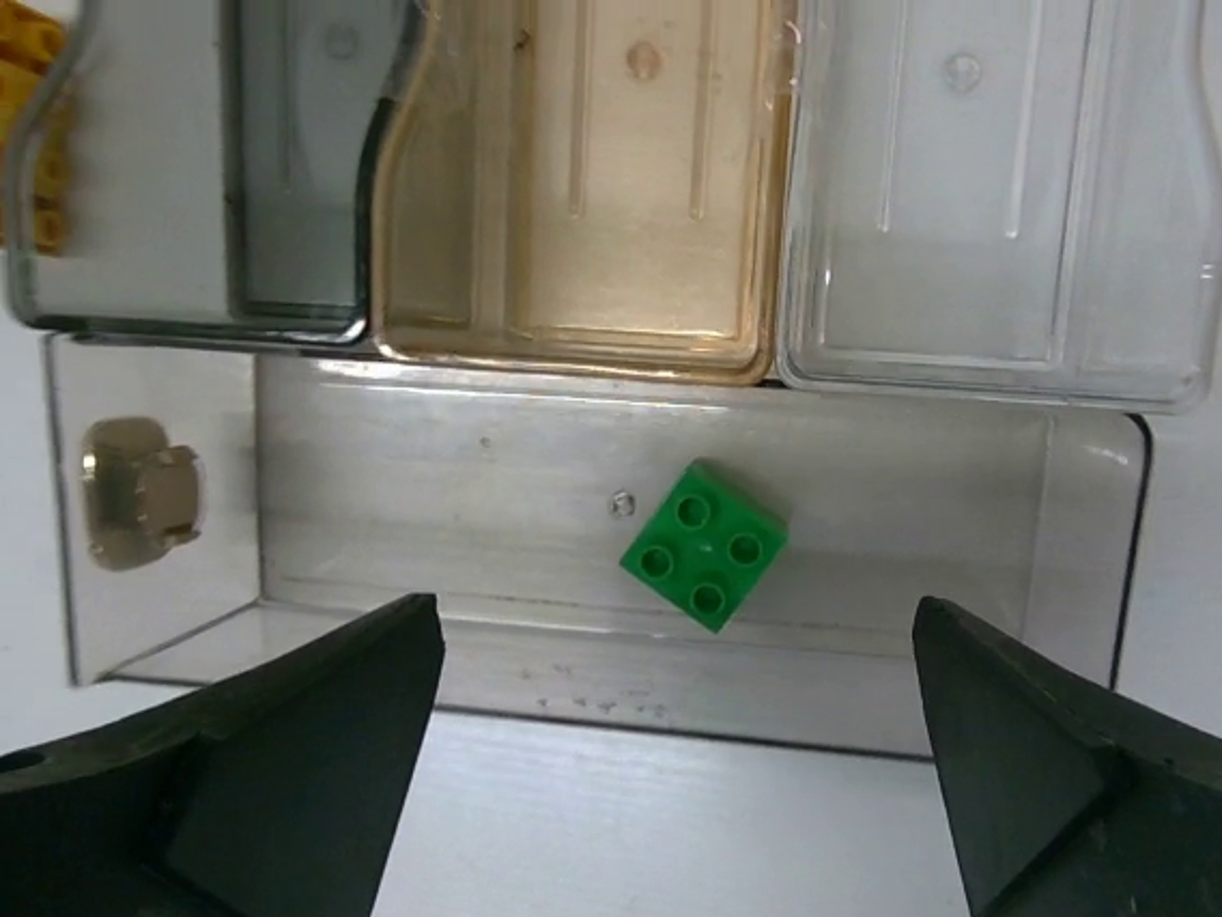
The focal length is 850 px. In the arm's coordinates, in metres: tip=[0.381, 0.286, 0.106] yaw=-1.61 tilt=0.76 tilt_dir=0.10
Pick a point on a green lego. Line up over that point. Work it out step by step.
Green lego: at (711, 543)
Going straight down, the gripper lands at: (719, 556)
Offset right in the picture ≈ -0.002 m
Offset up in the picture ≈ 0.003 m
Picture right, in the arm's axes = (cos(yaw), sin(yaw)) = (cos(-1.61), sin(-1.61)) = (-0.039, -0.999)
Picture up, in the arm's axes = (-sin(yaw), cos(yaw)) = (0.999, -0.039)
Move = offset right × picture right + offset up × picture up = -0.002 × (-0.039, -0.999) + 0.003 × (0.999, -0.039) = (0.003, 0.002) m
Goal = tip + move = (0.381, 0.286) + (0.003, 0.002) = (0.384, 0.288) m
Length of the move = √(0.003² + 0.002²) = 0.004 m
Lined up already (within 0.02 m)? 0.004 < 0.02, so yes
